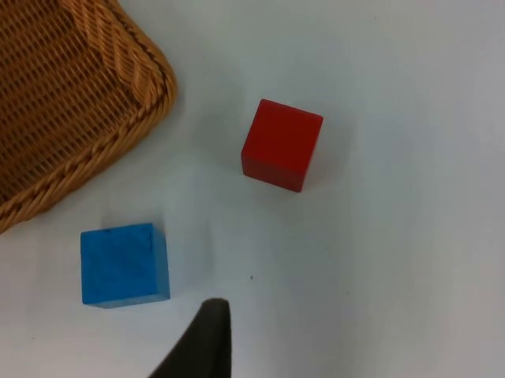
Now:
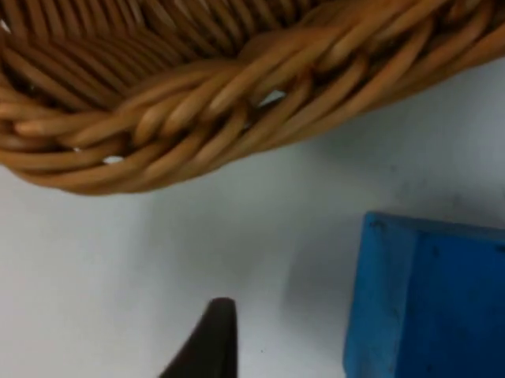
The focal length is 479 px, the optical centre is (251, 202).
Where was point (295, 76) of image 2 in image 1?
[29, 195]
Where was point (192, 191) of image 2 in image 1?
[35, 254]
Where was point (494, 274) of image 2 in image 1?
[107, 235]
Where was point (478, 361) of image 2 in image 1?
[107, 261]
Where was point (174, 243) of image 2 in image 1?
[31, 276]
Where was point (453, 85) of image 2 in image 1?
[128, 190]
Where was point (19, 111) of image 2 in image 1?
out of view
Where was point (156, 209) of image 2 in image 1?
[22, 264]
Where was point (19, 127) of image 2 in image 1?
out of view
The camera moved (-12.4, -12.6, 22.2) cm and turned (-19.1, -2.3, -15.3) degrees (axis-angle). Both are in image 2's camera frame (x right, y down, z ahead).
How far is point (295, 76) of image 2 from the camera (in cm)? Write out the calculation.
Same point in image 1: (29, 195)
Lens distortion: small
Without the rotation = (29, 195) rotated by (19.1, 2.3, 15.3) degrees = (67, -30)
Shift in x = 67 - 295 = -228 px
Pixels from centre = 67 - 251 = -184 px
Depth = (focal length * move right - pixels from centre * move ahead) / shift = (479 * (-12.4) - (-184) * 22.2) / (-228) = (-5939.6 - (-4084.8)) / (-228) = -1854.8 / (-228) = 8.1 cm
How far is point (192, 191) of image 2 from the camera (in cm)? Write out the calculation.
Same point in image 1: (35, 254)
Lens distortion: small
Without the rotation = (35, 254) rotated by (19.1, 2.3, 15.3) degrees = (65, 36)
Shift in y = 36 - 191 = -155 px
Pixels from centre = 36 - 202 = -166 px
Depth = (focal length * move down - pixels from centre * move ahead) / shift = (479 * (-12.6) - (-166) * 22.2) / (-155) = (-6035.4 - (-3685.2)) / (-155) = -2350.2 / (-155) = 15.2 cm
